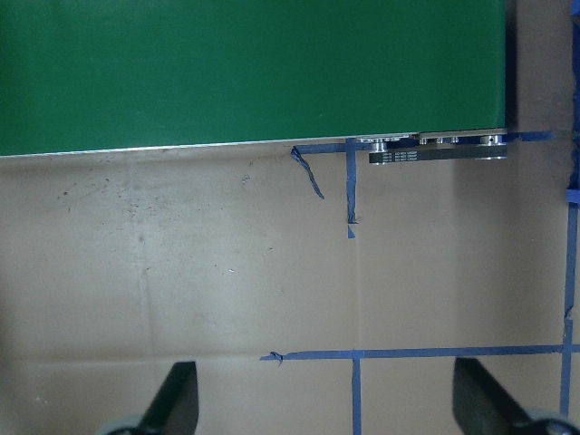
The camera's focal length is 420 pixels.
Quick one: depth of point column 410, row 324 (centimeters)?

approx. 48.3 centimeters

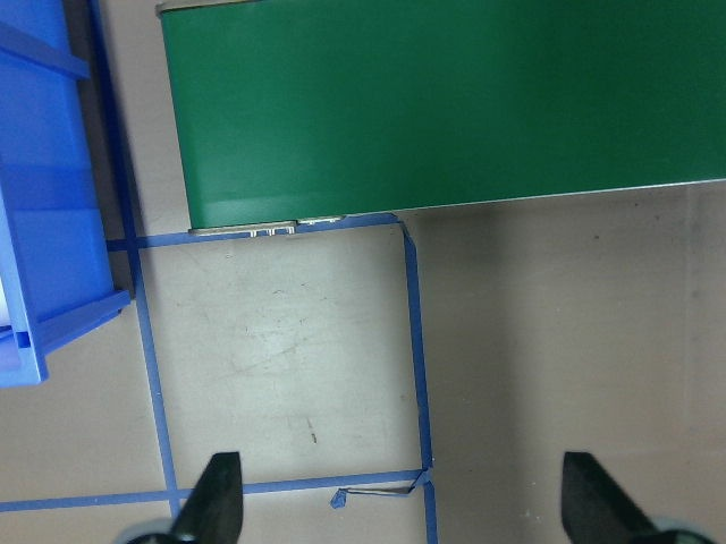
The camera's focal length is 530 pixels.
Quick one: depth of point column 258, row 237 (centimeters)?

approx. 45.0 centimeters

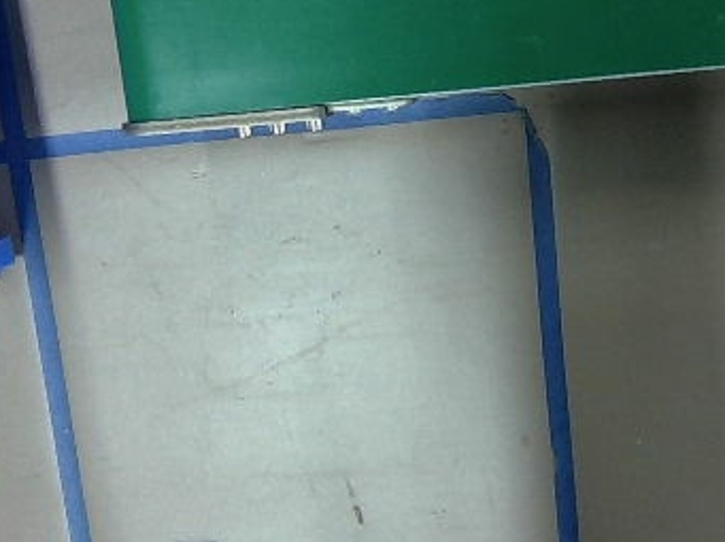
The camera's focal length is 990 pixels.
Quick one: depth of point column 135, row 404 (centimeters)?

approx. 48.8 centimeters

